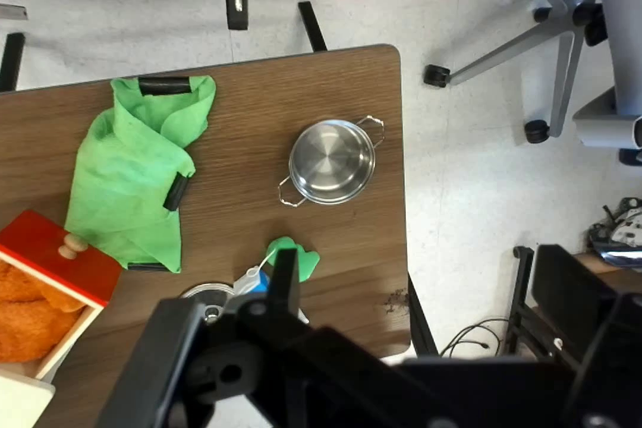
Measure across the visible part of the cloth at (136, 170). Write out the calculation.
Physical size ≈ 21.6 cm
Opposite edges: (119, 262), (155, 77)
Apparent size = √((155 − 119)² + (262 − 77)²) = 188 px
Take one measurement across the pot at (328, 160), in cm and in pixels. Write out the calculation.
Physical size ≈ 9.9 cm
Opposite edges: (292, 147), (371, 176)
Apparent size = √((371 − 292)² + (176 − 147)²) = 84 px
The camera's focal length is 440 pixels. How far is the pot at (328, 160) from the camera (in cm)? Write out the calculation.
Distance = focal length × physical size / apparent size = 440 × 9.9 / 84 = 51.9 cm
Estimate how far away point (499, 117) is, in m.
1.296
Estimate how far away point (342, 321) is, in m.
0.617
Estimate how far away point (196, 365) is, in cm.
9.6
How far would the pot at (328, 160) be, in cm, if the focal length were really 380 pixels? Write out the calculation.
Distance = focal length × physical size / apparent size = 380 × 9.9 / 84 = 44.8 cm
